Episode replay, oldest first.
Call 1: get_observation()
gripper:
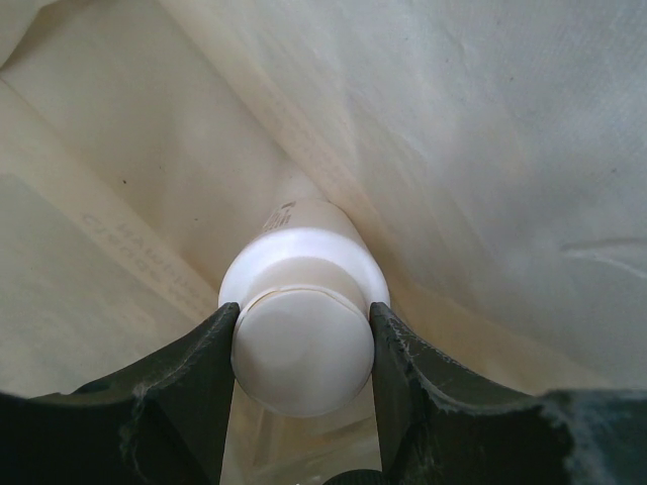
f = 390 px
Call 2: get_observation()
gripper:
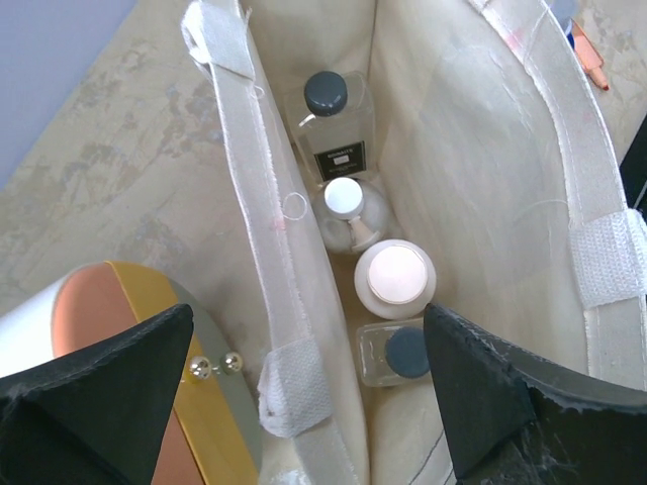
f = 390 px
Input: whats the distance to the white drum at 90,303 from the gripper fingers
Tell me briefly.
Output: 19.9 centimetres, roughly.
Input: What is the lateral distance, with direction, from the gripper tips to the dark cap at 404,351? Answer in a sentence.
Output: I'd say 6.1 centimetres right.
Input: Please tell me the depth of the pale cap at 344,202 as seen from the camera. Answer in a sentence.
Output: It's 31.2 centimetres away.
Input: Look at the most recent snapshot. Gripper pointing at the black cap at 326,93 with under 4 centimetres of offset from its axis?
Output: yes
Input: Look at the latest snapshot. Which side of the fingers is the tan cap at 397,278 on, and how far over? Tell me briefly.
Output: 6.2 centimetres right, more or less.
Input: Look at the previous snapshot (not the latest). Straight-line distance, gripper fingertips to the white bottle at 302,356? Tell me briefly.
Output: Roughly 2.6 centimetres.
